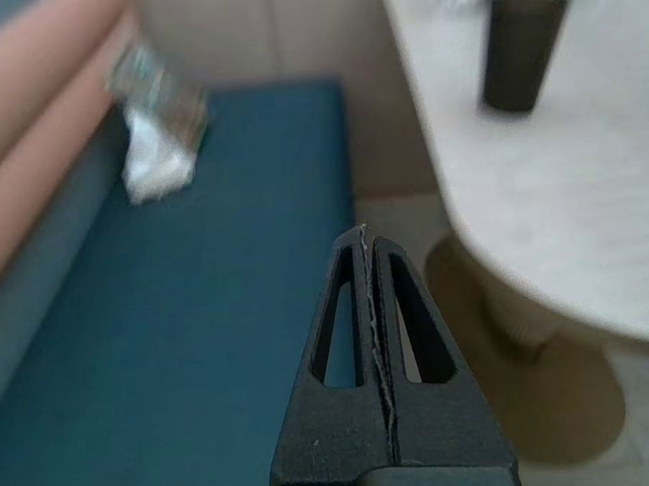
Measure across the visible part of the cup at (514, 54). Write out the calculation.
Physical size ≈ 6.4 cm
Opposite edges: (485, 51), (550, 58)
Size in pixels = √((550 − 485)² + (58 − 51)²) = 65 px
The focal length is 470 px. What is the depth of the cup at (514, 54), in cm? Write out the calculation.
Depth = focal length × physical size ÷ size in pixels = 470 × 6.4 ÷ 65 = 46.3 cm
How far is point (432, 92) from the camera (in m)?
0.552
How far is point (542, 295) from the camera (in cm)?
31.3
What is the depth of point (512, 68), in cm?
46.1
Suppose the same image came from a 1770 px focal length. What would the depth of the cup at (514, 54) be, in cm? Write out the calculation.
Depth = focal length × physical size ÷ size in pixels = 1770 × 6.4 ÷ 65 = 174.3 cm
